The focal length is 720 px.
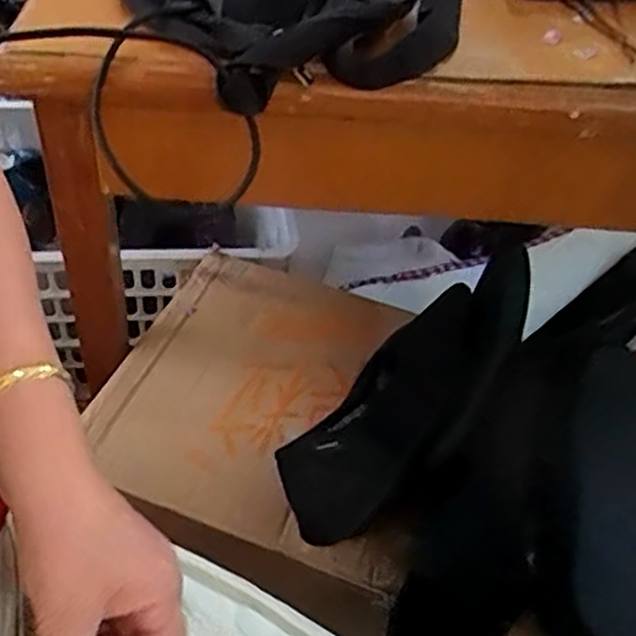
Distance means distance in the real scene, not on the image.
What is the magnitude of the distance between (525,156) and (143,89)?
0.27 meters

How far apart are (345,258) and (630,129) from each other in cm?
75.0

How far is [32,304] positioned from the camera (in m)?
0.36

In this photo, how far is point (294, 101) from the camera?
0.51m

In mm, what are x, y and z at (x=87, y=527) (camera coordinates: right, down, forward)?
(-105, 95, 309)

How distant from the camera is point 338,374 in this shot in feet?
2.27

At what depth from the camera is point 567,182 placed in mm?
565

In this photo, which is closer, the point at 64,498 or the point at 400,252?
the point at 64,498

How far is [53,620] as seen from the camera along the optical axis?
0.29m

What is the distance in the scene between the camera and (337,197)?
0.56m

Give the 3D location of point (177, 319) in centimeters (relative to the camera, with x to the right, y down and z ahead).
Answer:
(-14.6, 0.2, 73.2)

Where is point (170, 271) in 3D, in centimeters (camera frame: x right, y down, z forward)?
(-18.1, -5.5, 86.6)

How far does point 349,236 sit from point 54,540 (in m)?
1.00

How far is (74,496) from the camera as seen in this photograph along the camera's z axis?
0.31 meters

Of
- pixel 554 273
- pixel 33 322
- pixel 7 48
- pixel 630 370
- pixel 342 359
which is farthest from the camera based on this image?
pixel 554 273

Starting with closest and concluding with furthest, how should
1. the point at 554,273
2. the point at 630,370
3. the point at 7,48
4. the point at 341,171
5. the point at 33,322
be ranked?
1. the point at 33,322
2. the point at 7,48
3. the point at 341,171
4. the point at 630,370
5. the point at 554,273

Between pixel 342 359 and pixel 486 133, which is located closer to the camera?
pixel 486 133

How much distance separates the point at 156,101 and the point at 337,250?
2.505 ft

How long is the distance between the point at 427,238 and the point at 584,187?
58.1 centimetres

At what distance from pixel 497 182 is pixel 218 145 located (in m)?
0.20

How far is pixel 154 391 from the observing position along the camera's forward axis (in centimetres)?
66.7

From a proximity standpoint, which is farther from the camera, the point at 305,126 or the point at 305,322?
the point at 305,322

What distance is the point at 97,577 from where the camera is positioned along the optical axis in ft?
0.99
